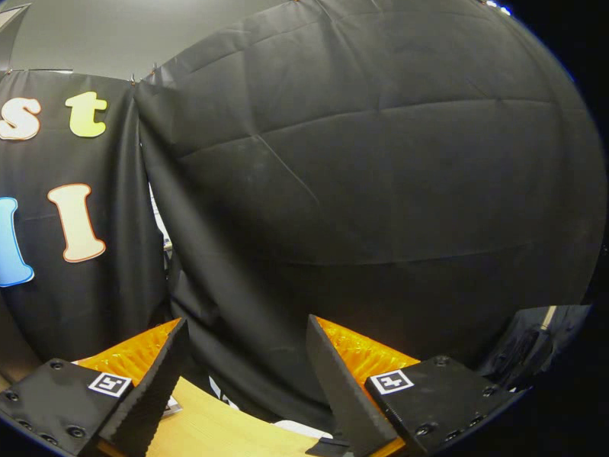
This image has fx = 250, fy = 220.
Prompt: Find the distance between the spot at pixel (245, 285) and the camera.
(A) 711 millimetres
(B) 379 millimetres
(C) 202 millimetres
(D) 1335 millimetres
Response: (A)

Prompt: Find the distance between the spot at pixel (153, 294) and the camera.
(A) 360 millimetres
(B) 764 millimetres
(C) 169 millimetres
(D) 80 millimetres
Response: (B)

Prompt: Find the distance between the spot at pixel (110, 60) and the camera.
(A) 2046 millimetres
(B) 1140 millimetres
(C) 636 millimetres
Response: (C)

